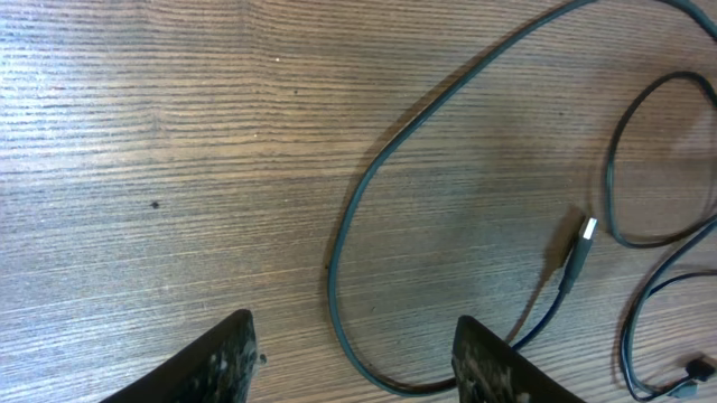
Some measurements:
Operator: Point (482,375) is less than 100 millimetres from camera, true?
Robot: Yes
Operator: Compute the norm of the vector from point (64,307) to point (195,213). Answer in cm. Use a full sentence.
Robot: The Euclidean distance from point (64,307) to point (195,213) measures 6.5 centimetres.
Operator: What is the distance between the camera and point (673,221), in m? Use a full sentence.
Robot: The camera is separated from point (673,221) by 0.255 metres.
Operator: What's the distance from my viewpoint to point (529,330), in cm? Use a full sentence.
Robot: The camera sees point (529,330) at a depth of 23.7 centimetres.
